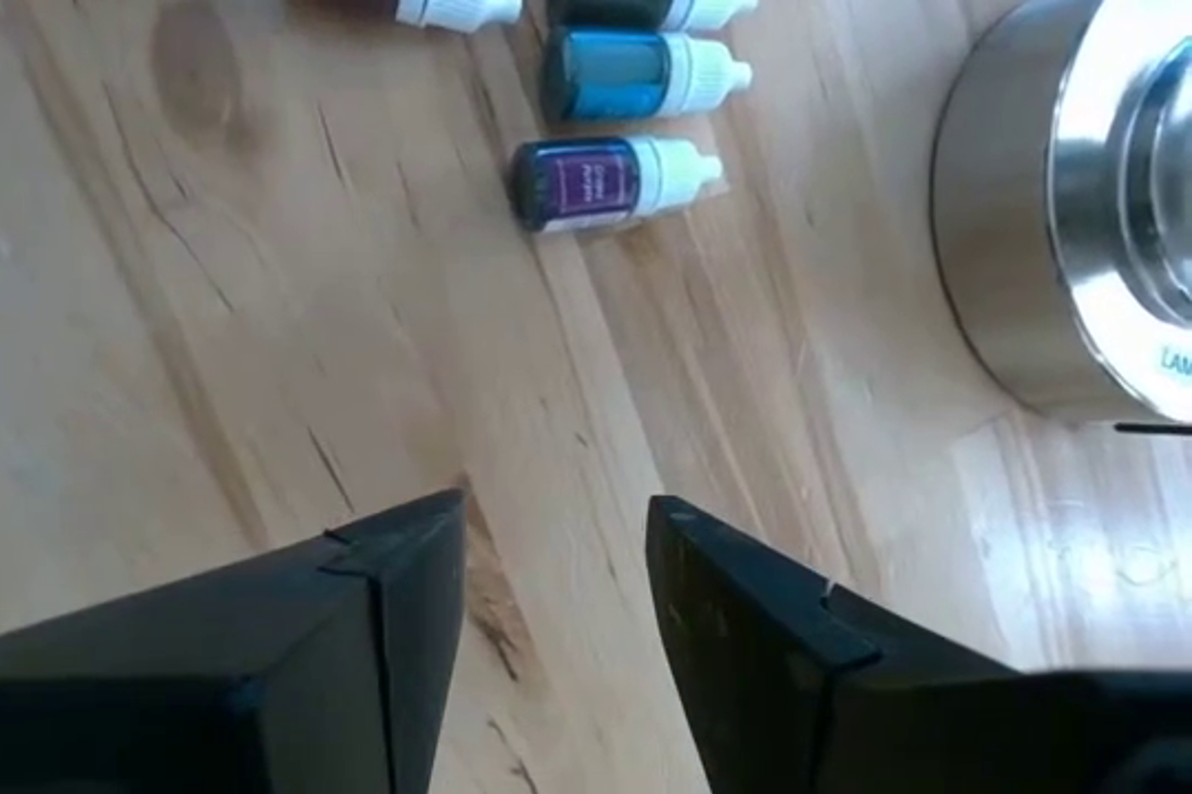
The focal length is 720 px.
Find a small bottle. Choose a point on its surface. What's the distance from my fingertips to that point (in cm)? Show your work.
Where the fingertips would meet: pixel (568, 524), depth ≈ 10.9 cm
Small bottle: pixel (584, 180), depth ≈ 15.0 cm
Forward = object depth − fingertip depth = 15.0 − 10.9 = 4.1 cm
Right of the fingertips ≈ 0.8 cm
Down from the fingertips ≈ -6.5 cm
Total distance = √(forward² + right² + down²) = √(4.1² + 0.8² + (-6.5)²) = 7.7 cm
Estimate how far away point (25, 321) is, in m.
0.136
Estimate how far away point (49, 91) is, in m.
0.135
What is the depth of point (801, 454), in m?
0.191
